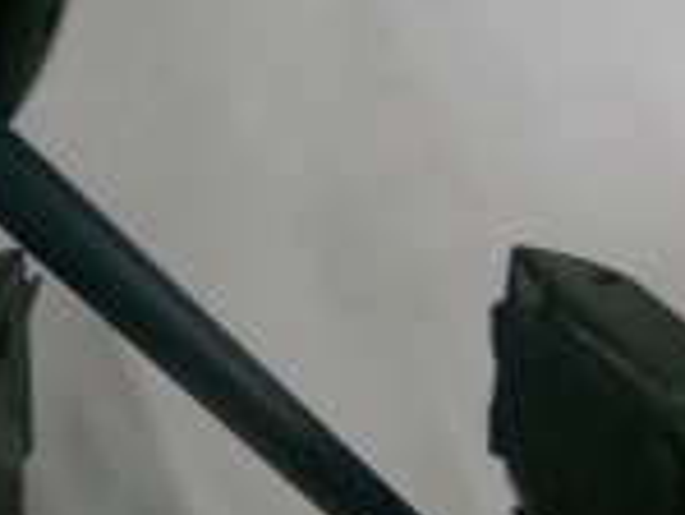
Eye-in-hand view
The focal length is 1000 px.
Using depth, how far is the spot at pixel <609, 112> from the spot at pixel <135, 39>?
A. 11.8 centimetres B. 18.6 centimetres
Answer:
A
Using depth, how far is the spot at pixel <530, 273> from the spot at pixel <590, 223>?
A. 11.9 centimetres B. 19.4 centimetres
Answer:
A
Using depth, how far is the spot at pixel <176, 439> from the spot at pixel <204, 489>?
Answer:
0.8 centimetres
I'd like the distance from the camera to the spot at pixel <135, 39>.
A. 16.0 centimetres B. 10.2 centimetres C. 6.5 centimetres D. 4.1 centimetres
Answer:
A
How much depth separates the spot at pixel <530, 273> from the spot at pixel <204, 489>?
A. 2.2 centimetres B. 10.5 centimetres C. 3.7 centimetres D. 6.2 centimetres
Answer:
C
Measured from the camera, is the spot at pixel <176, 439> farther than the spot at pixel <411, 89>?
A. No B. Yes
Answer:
A
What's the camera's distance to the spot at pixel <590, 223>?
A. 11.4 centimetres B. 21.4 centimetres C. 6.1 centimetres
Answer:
B
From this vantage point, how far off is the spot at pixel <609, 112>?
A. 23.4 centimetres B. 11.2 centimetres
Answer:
A
